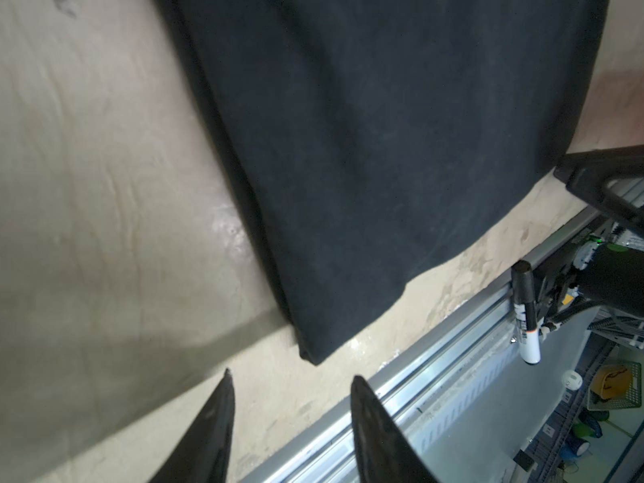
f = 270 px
<question>How far is the cloth at column 380, row 146 located from point column 462, row 245?
A. 2 centimetres
B. 5 centimetres
C. 11 centimetres
D. 1 centimetre</question>
<answer>C</answer>
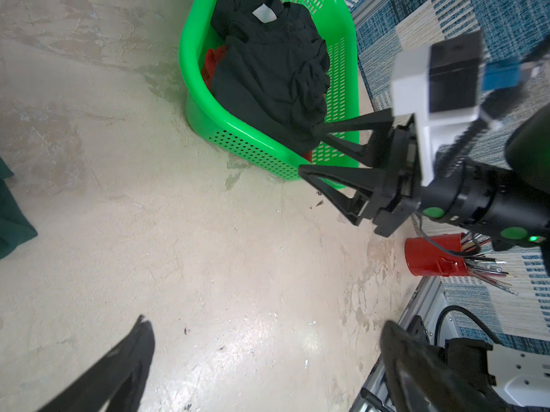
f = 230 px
<question>How far is the red t-shirt at column 212, row 64 located from point column 486, row 366?
A. 58 centimetres
B. 32 centimetres</question>
<answer>A</answer>
